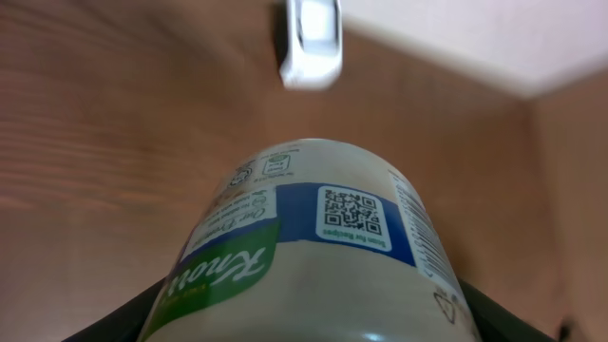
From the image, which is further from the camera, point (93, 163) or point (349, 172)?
point (93, 163)

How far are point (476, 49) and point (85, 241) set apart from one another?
77.5 centimetres

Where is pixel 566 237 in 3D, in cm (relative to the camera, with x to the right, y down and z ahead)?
(67.9, 17.2, 79.6)

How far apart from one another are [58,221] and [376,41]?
0.579 meters

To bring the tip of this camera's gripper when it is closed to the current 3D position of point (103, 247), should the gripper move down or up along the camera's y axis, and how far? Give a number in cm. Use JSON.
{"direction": "down", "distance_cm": 4.7}

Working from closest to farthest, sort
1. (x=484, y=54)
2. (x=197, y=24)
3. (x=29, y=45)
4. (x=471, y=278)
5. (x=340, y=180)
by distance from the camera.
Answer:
(x=340, y=180)
(x=29, y=45)
(x=197, y=24)
(x=471, y=278)
(x=484, y=54)

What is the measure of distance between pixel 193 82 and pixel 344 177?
0.387m

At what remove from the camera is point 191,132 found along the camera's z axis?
1.298 feet

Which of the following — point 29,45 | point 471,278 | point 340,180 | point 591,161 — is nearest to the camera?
point 340,180

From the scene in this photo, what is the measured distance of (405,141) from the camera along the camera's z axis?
590 mm

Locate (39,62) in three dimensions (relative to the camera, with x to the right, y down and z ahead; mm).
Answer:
(-289, -118, 330)

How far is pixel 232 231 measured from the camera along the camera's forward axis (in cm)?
6.7

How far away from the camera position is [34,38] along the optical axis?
33.2 cm

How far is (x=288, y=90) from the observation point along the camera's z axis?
1.574 ft

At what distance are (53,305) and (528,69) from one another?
1002 millimetres

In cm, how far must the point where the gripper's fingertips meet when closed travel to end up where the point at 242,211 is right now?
3.7

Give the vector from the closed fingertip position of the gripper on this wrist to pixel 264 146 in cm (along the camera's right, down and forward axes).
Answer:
(-5.9, -6.9, 34.7)

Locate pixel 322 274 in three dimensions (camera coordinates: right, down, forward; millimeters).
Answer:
(3, 18, 54)

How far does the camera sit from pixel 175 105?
0.392 meters

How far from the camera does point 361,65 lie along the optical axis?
1.875 feet

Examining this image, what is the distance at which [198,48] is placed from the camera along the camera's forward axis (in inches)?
16.59

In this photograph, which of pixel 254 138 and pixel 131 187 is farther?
pixel 254 138

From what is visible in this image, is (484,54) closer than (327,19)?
No

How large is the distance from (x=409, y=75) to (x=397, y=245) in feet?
2.106

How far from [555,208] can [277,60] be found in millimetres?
837

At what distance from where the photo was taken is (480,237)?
652 mm

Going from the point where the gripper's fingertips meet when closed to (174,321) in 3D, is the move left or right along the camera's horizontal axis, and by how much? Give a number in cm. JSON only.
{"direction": "left", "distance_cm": 2.3}
